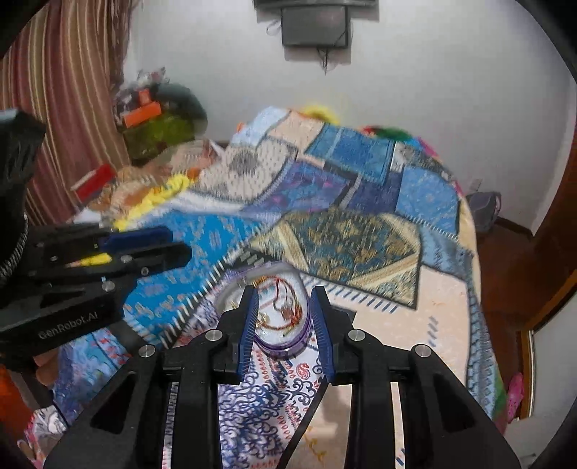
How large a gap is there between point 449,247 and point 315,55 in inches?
53.14

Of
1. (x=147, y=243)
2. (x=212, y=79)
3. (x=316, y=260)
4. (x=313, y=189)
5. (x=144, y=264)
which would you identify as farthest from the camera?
(x=212, y=79)

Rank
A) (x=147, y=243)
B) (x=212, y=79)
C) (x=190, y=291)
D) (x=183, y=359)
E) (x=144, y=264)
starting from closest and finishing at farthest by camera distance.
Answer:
(x=183, y=359)
(x=144, y=264)
(x=147, y=243)
(x=190, y=291)
(x=212, y=79)

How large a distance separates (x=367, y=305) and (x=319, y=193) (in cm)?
28.1

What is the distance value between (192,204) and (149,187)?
0.48 metres

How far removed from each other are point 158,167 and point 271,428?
1202 mm

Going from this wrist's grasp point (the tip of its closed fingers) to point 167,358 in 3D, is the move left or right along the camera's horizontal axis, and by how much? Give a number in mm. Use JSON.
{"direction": "left", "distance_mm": 42}

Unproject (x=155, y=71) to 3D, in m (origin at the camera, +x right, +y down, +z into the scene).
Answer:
(-1.136, -1.510, 1.341)

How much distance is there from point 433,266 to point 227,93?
169.2 cm

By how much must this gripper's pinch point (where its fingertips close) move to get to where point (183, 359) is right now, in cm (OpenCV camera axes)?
(-3.6, 0.7, -6.3)

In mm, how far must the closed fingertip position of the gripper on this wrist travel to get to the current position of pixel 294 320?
91

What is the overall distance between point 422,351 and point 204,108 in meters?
1.94

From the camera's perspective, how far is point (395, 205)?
523 millimetres

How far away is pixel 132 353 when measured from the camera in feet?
0.65

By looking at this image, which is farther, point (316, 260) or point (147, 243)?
point (316, 260)

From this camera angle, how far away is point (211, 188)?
57.3 centimetres

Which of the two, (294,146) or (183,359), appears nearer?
(183,359)

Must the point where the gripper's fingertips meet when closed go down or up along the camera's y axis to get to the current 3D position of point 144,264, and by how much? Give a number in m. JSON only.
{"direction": "up", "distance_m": 0.021}

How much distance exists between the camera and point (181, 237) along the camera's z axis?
35.0 centimetres

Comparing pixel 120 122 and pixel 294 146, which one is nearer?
pixel 294 146

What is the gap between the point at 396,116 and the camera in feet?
3.66

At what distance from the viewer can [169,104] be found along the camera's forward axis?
4.165 ft

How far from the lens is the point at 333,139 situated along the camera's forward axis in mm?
682

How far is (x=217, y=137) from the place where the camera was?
1.68 meters

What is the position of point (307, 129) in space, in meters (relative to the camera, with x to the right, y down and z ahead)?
(0.090, -0.376, 0.705)

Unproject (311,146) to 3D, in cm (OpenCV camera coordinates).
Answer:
(9.7, -29.1, 66.1)

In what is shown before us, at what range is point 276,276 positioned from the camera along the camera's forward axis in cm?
24.4
